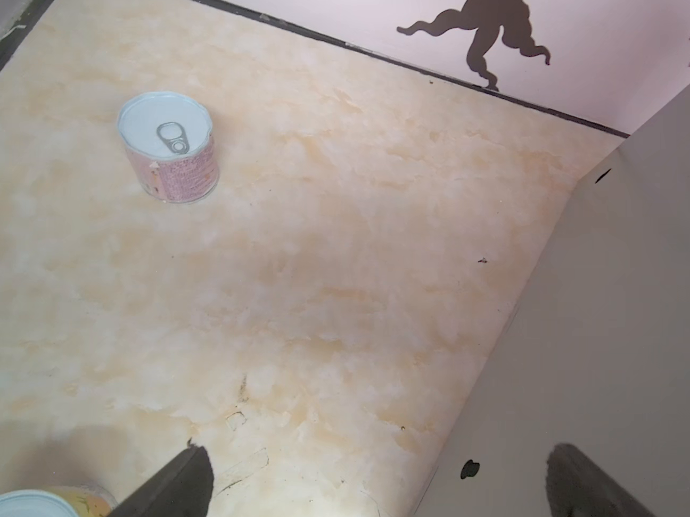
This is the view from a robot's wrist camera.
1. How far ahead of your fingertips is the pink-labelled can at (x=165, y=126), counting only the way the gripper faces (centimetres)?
approx. 27.3 cm
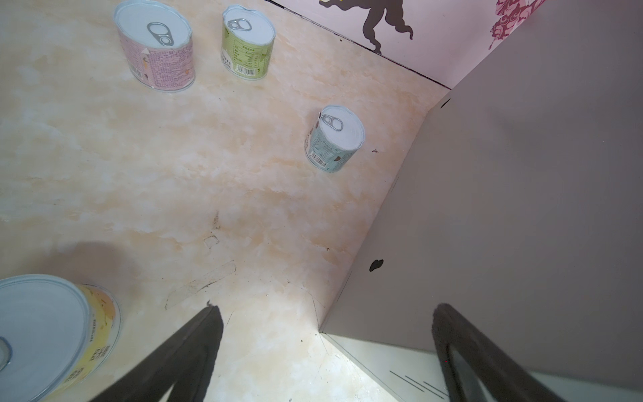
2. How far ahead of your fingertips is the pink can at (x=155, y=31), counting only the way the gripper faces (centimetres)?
approx. 24.8 cm
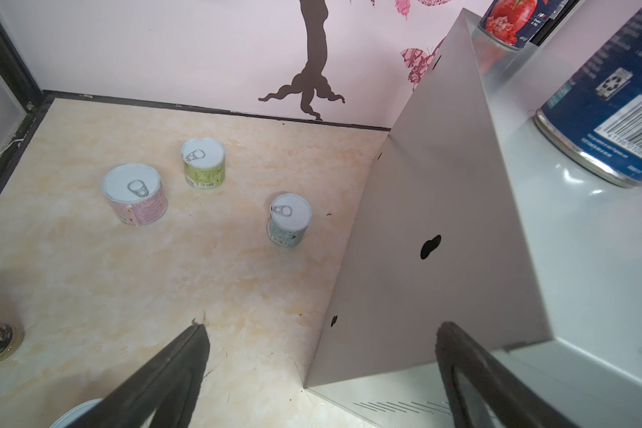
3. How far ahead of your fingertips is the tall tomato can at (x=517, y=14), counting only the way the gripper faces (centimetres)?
approx. 32.8 cm
